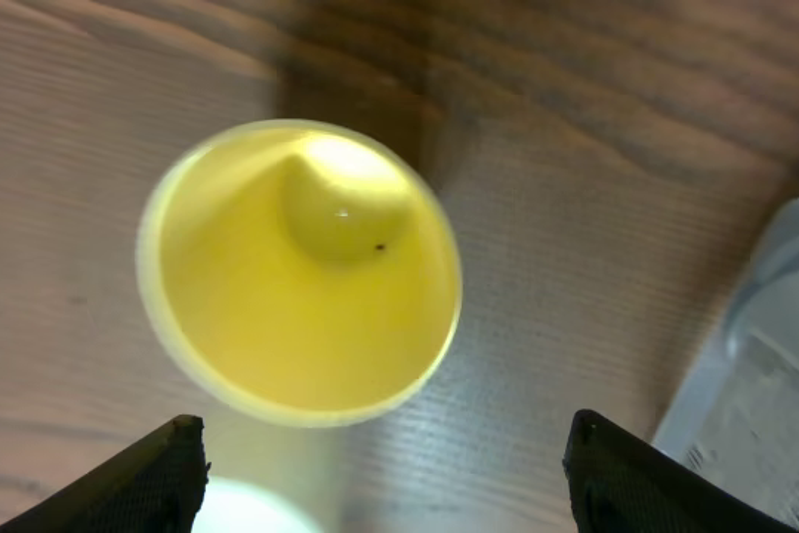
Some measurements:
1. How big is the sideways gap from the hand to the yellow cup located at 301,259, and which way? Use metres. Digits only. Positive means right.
-0.029
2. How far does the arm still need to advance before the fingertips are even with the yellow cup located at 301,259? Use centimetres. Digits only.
10.6
